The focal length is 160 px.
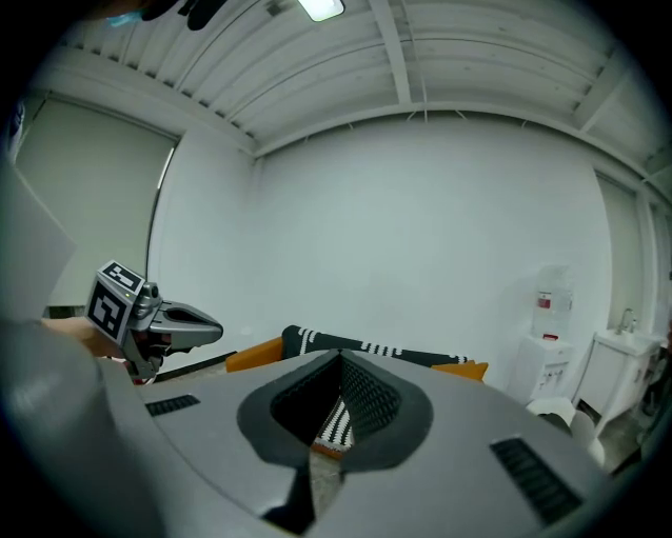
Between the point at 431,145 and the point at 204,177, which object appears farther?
the point at 204,177

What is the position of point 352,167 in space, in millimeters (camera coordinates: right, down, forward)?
(152, -964, 1368)

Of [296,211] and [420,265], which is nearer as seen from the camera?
[420,265]

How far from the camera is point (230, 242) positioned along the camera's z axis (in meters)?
1.85

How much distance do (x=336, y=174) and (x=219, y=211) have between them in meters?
1.48

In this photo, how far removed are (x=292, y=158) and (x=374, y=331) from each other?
7.070 feet

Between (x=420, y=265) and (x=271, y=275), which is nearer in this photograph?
(x=420, y=265)

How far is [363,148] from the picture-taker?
52.07 inches

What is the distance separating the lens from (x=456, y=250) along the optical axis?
96.1 centimetres

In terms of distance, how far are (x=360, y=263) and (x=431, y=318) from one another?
68.2cm

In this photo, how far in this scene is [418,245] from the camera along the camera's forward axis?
1.09m

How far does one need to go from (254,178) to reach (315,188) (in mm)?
1191

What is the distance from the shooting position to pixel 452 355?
0.92m

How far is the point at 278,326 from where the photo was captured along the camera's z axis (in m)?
1.66

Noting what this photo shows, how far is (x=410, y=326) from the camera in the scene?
107.9cm

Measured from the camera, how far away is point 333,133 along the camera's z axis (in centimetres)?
150.1

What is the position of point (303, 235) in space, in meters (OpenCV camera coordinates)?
(-0.324, -0.340, 1.572)

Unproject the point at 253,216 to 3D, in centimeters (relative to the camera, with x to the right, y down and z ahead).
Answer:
(-113.8, -72.7, 200.5)

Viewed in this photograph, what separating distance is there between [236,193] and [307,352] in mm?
2158

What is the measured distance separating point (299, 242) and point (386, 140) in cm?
130.7

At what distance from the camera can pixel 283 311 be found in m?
1.63
